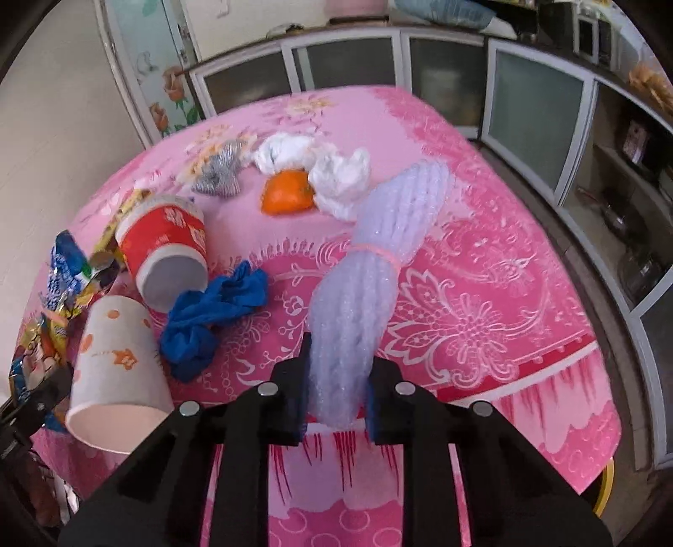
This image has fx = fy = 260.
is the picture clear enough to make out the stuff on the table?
yeah, it's a bit soft but the light is decent and the things on the table are easy to make out.
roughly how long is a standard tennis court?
it's about 23.8 metres long, or 78 feet.
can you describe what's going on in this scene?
a black gripper is reaching over a table with a pink patterned cover, lined up with a pale bundle of bubble wrap. around it are two paper cups, crumpled tissues, shiny wrappers, a crumpled blue item and a small orange lump. behind the table there are low cabinets with framed panels and some cookware on the shelves.
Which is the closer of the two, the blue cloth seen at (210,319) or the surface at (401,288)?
The blue cloth seen at (210,319)
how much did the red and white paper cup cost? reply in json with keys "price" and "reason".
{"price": null, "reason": "can't tell what the cup cost from a photo"}
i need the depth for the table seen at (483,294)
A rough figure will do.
14 cm
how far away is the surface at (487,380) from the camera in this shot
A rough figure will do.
11 cm
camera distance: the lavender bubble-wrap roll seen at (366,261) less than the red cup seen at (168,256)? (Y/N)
Y
